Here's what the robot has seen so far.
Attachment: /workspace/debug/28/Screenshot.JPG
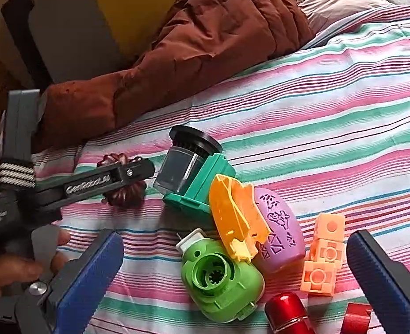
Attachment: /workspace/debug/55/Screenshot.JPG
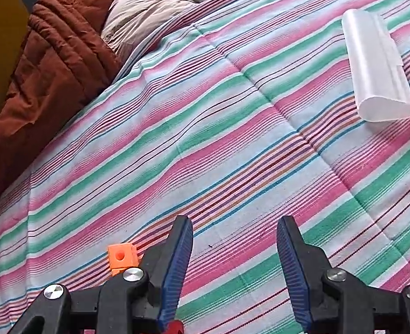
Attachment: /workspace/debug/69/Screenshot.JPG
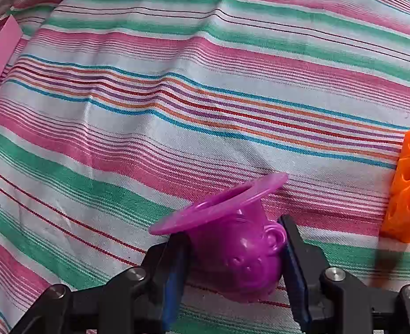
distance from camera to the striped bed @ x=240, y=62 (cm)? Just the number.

17

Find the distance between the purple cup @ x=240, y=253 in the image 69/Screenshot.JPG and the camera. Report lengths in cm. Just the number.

9

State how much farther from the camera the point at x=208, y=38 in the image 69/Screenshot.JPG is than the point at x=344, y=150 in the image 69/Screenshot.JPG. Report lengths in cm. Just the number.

5

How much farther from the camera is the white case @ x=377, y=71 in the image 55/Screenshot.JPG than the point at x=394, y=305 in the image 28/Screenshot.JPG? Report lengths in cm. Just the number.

13

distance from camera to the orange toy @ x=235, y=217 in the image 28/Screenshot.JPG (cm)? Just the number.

18

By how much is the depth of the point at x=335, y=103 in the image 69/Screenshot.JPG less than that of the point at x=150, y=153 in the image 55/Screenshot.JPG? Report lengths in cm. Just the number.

13

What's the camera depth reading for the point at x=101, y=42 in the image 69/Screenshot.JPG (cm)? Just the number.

20

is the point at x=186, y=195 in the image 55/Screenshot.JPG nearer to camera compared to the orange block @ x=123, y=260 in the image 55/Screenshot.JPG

no

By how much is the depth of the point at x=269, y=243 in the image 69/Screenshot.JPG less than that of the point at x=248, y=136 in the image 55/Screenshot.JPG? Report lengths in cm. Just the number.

15

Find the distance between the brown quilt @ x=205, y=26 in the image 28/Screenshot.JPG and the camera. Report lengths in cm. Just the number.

39

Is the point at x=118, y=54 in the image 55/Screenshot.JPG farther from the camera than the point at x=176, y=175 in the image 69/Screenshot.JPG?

yes

